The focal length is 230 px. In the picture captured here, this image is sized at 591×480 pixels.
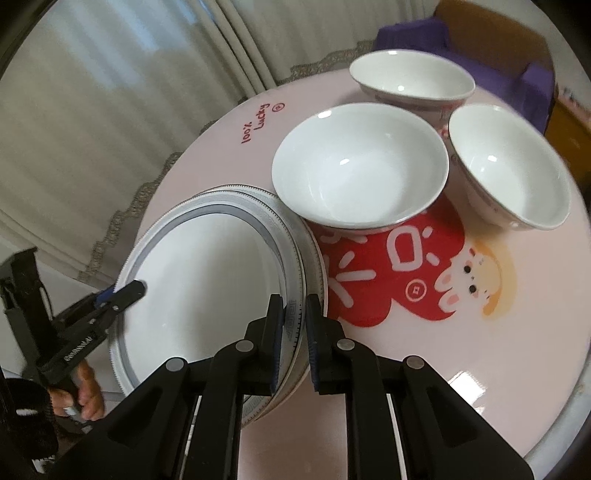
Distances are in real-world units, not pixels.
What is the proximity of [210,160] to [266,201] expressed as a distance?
0.545 ft

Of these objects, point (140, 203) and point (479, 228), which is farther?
point (140, 203)

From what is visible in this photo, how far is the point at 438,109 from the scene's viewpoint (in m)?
0.112

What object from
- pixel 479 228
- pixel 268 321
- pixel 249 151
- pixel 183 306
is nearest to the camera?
pixel 268 321

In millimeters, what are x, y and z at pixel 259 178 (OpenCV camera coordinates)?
(-29, -62, 210)

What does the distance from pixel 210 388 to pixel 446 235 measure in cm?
15.8

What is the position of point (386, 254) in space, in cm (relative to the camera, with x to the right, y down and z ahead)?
(6.3, 0.8, 14.1)

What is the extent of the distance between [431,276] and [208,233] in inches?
6.34

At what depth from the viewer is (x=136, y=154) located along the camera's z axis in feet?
2.171

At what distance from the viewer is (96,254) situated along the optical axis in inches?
30.67

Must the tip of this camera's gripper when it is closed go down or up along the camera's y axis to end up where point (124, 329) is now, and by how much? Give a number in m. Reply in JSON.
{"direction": "down", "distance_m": 0.045}

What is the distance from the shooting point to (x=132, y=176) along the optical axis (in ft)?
2.320

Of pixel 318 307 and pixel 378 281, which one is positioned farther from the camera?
pixel 378 281

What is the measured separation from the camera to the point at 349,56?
2.585 ft

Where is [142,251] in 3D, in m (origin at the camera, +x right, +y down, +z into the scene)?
(-0.137, 0.007, 0.178)

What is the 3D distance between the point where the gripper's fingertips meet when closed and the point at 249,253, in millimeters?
44

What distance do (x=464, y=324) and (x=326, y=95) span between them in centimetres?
27.9

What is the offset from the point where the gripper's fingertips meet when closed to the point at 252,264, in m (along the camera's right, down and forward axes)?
(-0.025, -0.023, 0.015)

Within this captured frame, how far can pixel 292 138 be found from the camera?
0.143 meters

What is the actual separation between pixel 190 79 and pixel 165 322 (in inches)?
31.82

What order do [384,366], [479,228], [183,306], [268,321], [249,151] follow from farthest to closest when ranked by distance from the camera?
[249,151] → [183,306] → [479,228] → [268,321] → [384,366]

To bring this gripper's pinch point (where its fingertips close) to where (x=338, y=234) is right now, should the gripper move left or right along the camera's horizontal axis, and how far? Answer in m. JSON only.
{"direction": "right", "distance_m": 0.032}

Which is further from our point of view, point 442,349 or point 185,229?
point 185,229

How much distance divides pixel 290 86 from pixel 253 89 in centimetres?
56.5

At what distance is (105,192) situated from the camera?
0.670 meters

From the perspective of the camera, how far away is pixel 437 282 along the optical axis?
4.77 inches

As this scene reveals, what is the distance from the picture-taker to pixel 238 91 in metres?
0.711
